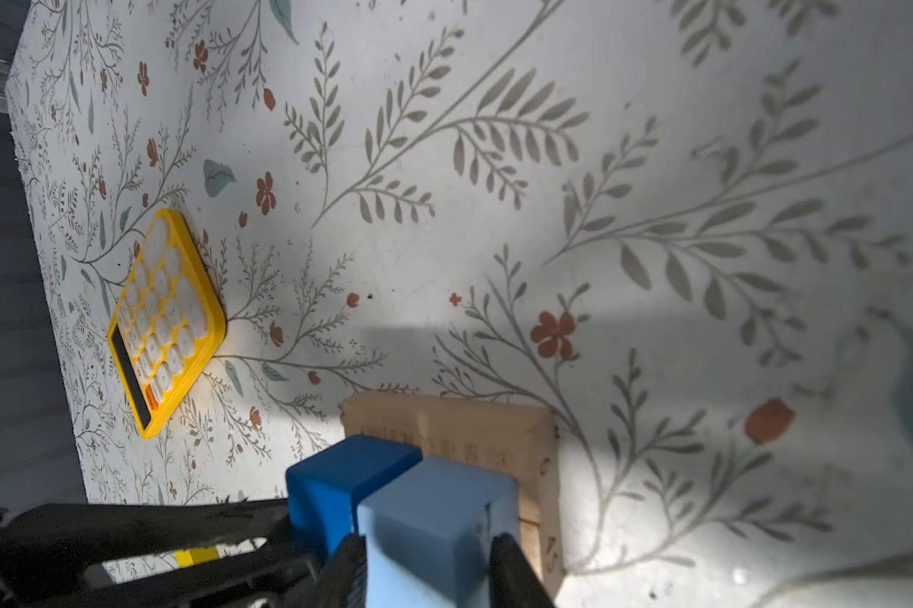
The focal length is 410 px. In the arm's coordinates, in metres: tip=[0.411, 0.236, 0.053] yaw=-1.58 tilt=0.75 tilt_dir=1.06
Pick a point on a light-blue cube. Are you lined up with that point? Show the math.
Light-blue cube: pixel (435, 536)
Spot straight below the gripper: (424, 555)
Offset right in the picture ≈ 0.005 m
Offset up in the picture ≈ 0.008 m
Picture right, in the arm's axes = (cos(yaw), sin(yaw)) = (cos(-1.58), sin(-1.58)) = (-0.009, -1.000)
Picture up, in the arm's axes = (-sin(yaw), cos(yaw)) = (1.000, -0.009)
Move = offset right · picture right + offset up · picture up = 0.005 · (-0.009, -1.000) + 0.008 · (1.000, -0.009) = (0.008, -0.005) m
Target = tip + move = (0.411, 0.236) + (0.008, -0.005) = (0.419, 0.231) m
Length of the move = √(0.008² + (-0.005)²) = 0.009 m
Lined up (within 0.02 m)? 0.009 < 0.02, so yes
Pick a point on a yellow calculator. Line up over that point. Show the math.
Yellow calculator: pixel (163, 320)
Spot straight below the gripper: (424, 555)
Offset right in the picture ≈ -0.220 m
Offset up in the picture ≈ 0.032 m
Picture right, in the arm's axes = (cos(yaw), sin(yaw)) = (cos(-1.58), sin(-1.58)) = (-0.009, -1.000)
Picture up, in the arm's axes = (-sin(yaw), cos(yaw)) = (1.000, -0.009)
Move = offset right · picture right + offset up · picture up = -0.220 · (-0.009, -1.000) + 0.032 · (1.000, -0.009) = (0.034, 0.220) m
Target = tip + move = (0.411, 0.236) + (0.034, 0.220) = (0.445, 0.456) m
Length of the move = √(0.034² + 0.220²) = 0.223 m
Lined up to begin with (within 0.02 m)? 0.223 ≥ 0.02, so no
